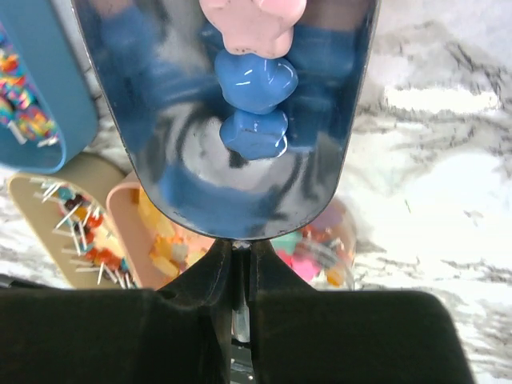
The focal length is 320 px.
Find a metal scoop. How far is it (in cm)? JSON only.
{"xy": [154, 50], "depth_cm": 8.3}
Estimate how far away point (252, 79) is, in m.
0.082
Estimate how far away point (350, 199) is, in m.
0.230
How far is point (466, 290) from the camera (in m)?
0.254
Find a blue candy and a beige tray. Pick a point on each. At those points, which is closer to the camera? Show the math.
Blue candy: pixel (254, 82), depth ≈ 8.3 cm
Beige tray: pixel (90, 174), depth ≈ 25.1 cm
Compare the depths: 8.3 < 25.1
Closer to the camera: blue candy
